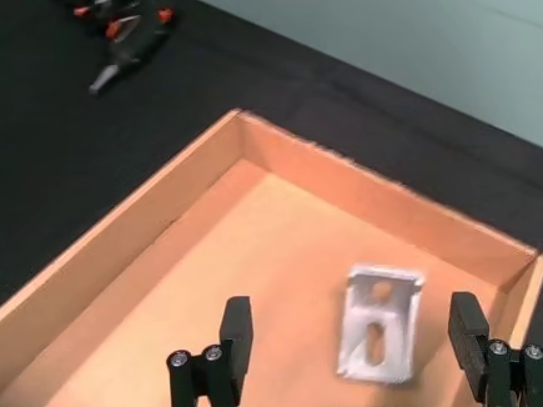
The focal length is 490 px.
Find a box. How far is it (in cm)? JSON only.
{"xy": [257, 214], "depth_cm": 30.5}
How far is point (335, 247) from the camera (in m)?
0.292
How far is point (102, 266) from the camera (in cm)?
25.5
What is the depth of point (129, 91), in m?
0.383
